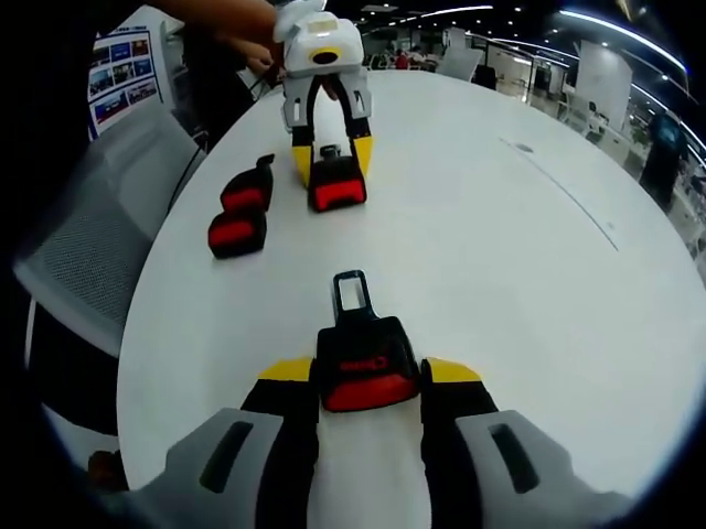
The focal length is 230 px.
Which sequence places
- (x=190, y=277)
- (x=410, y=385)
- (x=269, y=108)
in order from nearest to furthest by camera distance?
(x=410, y=385)
(x=190, y=277)
(x=269, y=108)

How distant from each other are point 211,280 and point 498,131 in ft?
1.87

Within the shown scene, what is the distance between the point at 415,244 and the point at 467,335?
3.38 inches

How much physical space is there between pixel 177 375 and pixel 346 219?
201 mm

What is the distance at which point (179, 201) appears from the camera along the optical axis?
0.29 meters

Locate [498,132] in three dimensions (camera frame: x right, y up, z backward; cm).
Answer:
(29.7, 27.4, -38.5)

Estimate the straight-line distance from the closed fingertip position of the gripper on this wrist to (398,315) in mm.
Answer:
40

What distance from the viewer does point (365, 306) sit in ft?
0.47

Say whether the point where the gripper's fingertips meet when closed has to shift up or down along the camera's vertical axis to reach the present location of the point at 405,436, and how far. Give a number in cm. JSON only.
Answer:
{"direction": "down", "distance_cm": 3.5}

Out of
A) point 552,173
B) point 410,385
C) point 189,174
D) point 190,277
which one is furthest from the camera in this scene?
point 189,174

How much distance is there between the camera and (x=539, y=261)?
0.548 feet

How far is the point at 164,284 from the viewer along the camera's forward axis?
0.578ft

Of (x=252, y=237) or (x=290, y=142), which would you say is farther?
(x=290, y=142)

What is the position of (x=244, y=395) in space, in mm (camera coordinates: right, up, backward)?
(-73, -86, -116)

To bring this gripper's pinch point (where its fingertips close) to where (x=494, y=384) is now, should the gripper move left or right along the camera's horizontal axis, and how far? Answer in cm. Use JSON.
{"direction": "right", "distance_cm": 7.8}

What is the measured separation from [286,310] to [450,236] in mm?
146

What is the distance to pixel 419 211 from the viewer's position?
0.708ft

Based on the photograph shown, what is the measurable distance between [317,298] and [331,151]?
229mm

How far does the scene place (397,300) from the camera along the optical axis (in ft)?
0.51

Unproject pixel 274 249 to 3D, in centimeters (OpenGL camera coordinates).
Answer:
(-7.5, 0.9, -19.5)

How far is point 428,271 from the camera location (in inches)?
6.69

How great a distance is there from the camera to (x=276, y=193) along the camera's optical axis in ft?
0.84

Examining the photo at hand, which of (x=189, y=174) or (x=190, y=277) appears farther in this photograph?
(x=189, y=174)

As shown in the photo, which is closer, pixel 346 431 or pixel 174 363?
pixel 346 431

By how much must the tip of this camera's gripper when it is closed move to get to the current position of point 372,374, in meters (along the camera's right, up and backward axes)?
(0.002, 0.009, 0.026)

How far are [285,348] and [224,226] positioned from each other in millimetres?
118

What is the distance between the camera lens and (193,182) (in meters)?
0.32
